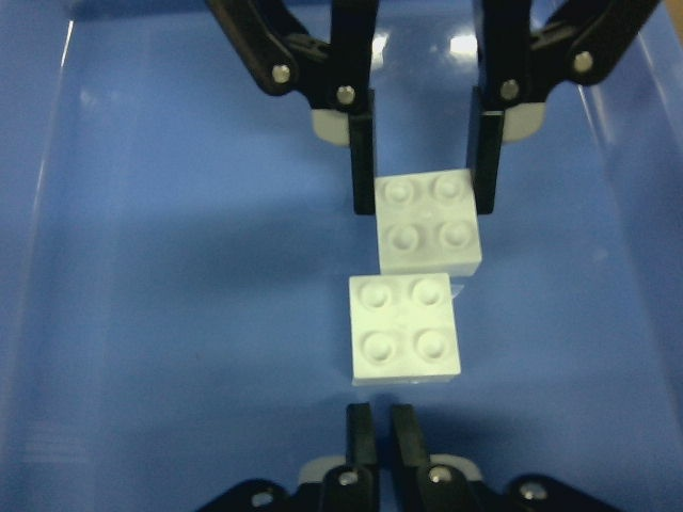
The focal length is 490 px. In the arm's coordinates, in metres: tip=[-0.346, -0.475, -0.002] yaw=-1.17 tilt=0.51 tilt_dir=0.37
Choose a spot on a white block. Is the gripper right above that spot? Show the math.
White block: pixel (403, 340)
Where the gripper would land: (382, 435)
Gap right in the image ≈ 0.006 m
Gap up in the image ≈ 0.025 m
Image right, in the arm's axes = (cos(yaw), sin(yaw)) = (cos(-1.17), sin(-1.17)) = (0.390, -0.921)
Image up, in the arm's axes = (-sin(yaw), cos(yaw)) = (0.921, 0.390)
Move = gap right × image right + gap up × image up = 0.006 × (0.390, -0.921) + 0.025 × (0.921, 0.390) = (0.025, 0.004) m
Goal = tip + move = (-0.346, -0.475) + (0.025, 0.004) = (-0.321, -0.471) m
Distance to move = √(0.025² + 0.004²) = 0.025 m
Lined up (within 0.02 m)? 0.025 ≥ 0.02, so no
